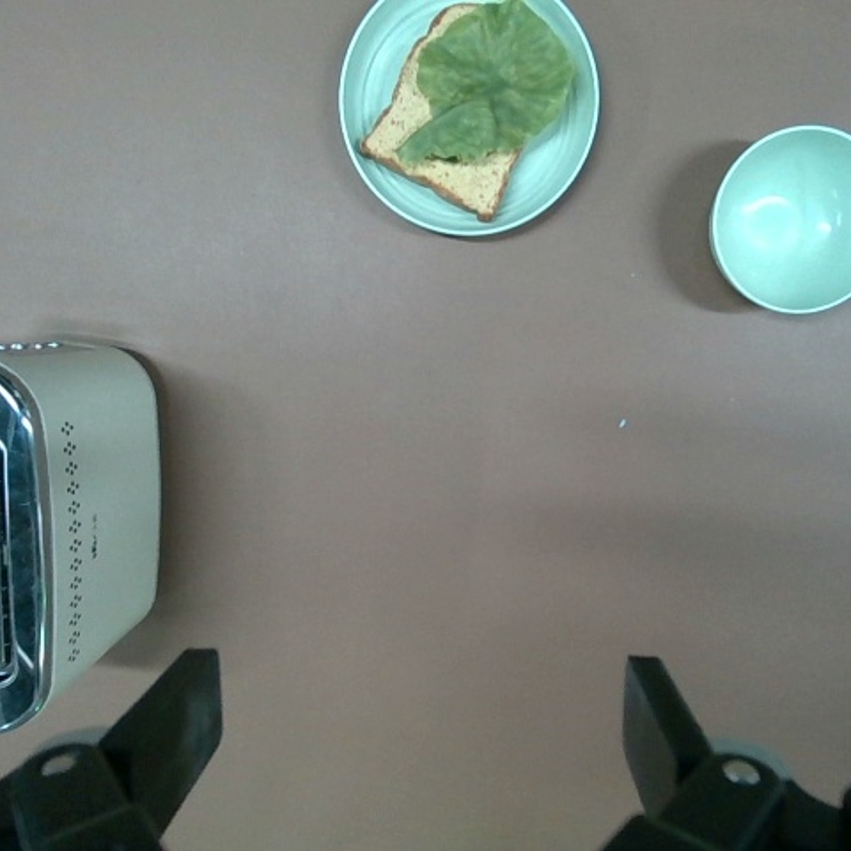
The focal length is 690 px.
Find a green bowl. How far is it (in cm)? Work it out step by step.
Location: (802, 222)
Opposite edges: (803, 126), (803, 312)
Size in the image = 312 − 126 = 186 px
Real size ≈ 13.5 cm
Depth = focal length × real size / size in the image = 690 × 13.5 / 186 = 50.1 cm
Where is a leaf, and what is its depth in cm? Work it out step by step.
Location: (499, 71)
Opposite edges: (433, 41), (521, 146)
Size in the image = √((521 − 433)² + (146 − 41)²) = 137 px
Real size ≈ 10.1 cm
Depth = focal length × real size / size in the image = 690 × 10.1 / 137 = 50.9 cm
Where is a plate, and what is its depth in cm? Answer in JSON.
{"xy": [392, 27], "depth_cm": 52.7}
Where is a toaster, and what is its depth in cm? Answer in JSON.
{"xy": [25, 442], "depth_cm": 41.5}
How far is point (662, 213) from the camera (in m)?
0.555
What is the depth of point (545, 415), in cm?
58.1
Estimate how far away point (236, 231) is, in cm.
56.2
